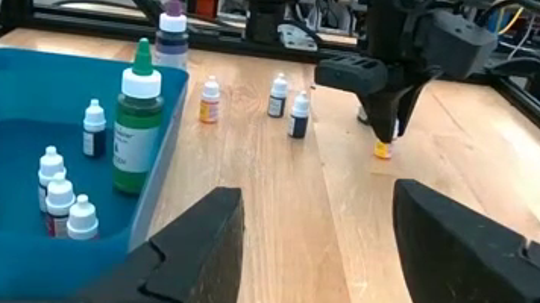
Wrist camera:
(1) Is the taller green bottle at pixel column 140, row 97 beyond where the jaws end up after a 100 millimeters advance along their pointing direction?
Solution: Yes
(2) Is the small white-capped bottle at pixel column 82, row 217 beyond where the jaws end up after a 200 millimeters advance along their pointing direction?
Solution: No
(3) How far does the taller green bottle at pixel column 140, row 97 sit to either side of the jaws? Reply in plain English.
Solution: For the taller green bottle at pixel column 140, row 97: 104 millimeters left.
(4) If I want the jaws centered on the small white-capped bottle at pixel column 82, row 217 vertically in the wrist view, how far up or down do I go? Reply in plain English.
Solution: Around 96 millimeters down, I think.
(5) How big is the sideways gap from the hand to the small white-capped bottle at pixel column 82, row 217, and which way? Reply in plain English.
Solution: Just about 119 millimeters left.
